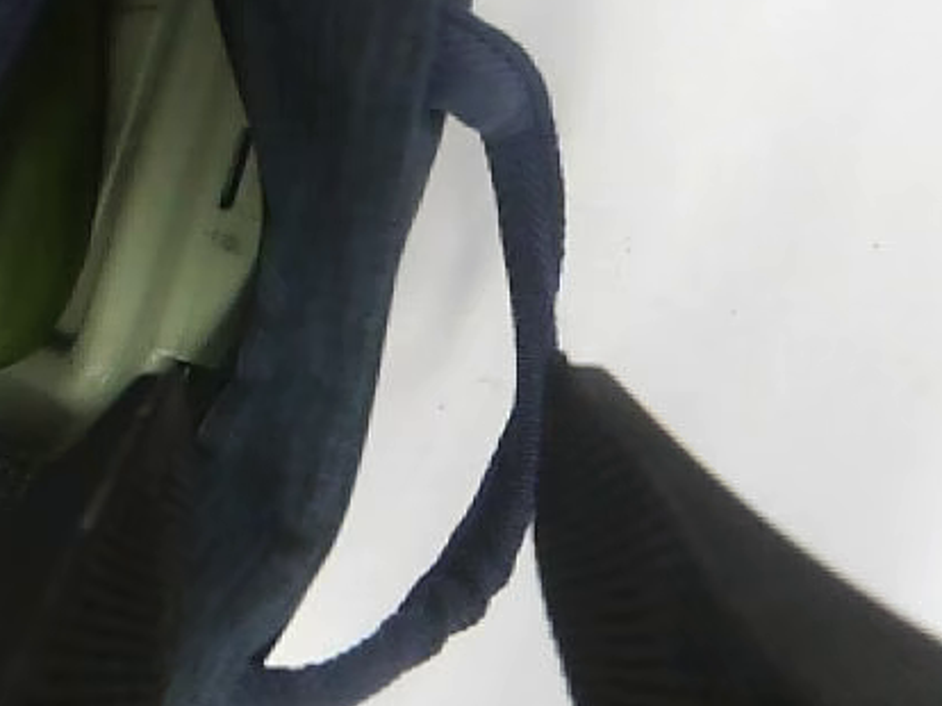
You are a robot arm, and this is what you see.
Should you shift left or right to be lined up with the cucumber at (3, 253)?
It's left for the cucumber at (3, 253).
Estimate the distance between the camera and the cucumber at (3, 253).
It's about 0.231 m away.
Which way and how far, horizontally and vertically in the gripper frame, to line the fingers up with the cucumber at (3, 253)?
Move the gripper 0.074 m left and 0.030 m down.
